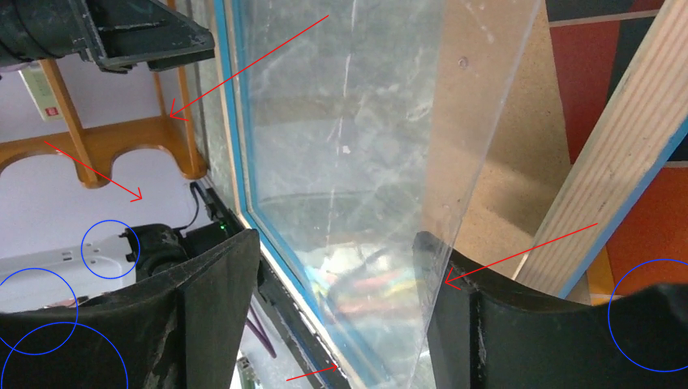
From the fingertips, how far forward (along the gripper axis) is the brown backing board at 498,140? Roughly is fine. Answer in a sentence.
Counting only the direction the gripper points, the brown backing board at 498,140 is ahead of the jaw tips by 3 cm.

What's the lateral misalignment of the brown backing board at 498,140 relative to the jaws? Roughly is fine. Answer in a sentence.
Lining my fingers up with the brown backing board at 498,140 takes a sideways move of 7 cm right.

